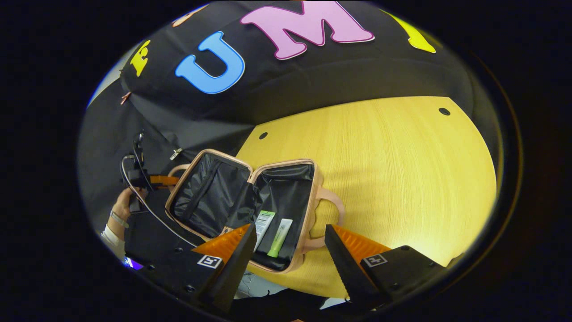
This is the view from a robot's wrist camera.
closer one (the beige handle near <334, 198>, pixel <237, 78>) = the beige handle near <334, 198>
measured depth of the table near <380, 170> = 33.0 cm
nearer item, the white tube near <263, 226> vs pixel <282, 242> = pixel <282, 242>
depth of pixel <343, 171> = 39.5 cm
distance camera to the pale green tube near <279, 237> = 35.1 cm
deeper object, pixel <249, 92> vs pixel <319, 228> = pixel <249, 92>
pixel <365, 163> compared to pixel <363, 233>, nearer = pixel <363, 233>
point-to-point distance the white tube near <263, 226>–the beige handle near <334, 198> = 23.6 cm
